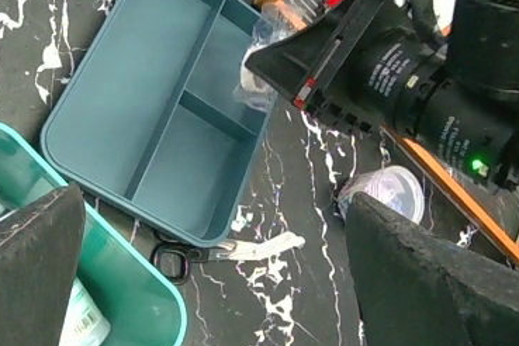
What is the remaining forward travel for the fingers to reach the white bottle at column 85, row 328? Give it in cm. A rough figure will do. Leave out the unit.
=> 4
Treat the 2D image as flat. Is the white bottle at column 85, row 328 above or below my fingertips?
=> below
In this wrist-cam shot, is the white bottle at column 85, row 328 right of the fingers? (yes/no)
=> no
